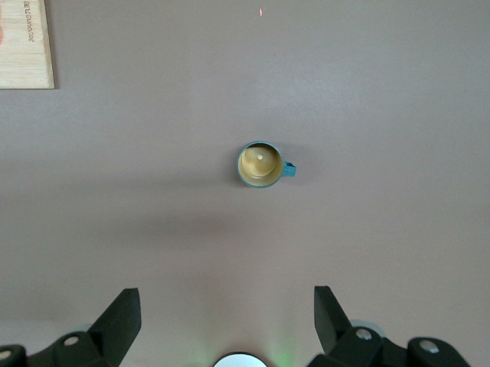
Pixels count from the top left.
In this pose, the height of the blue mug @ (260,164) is 0.030 metres.
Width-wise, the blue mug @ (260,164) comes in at 0.094 metres.
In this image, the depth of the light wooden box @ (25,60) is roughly 0.583 metres.
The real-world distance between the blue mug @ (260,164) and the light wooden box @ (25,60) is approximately 0.511 metres.
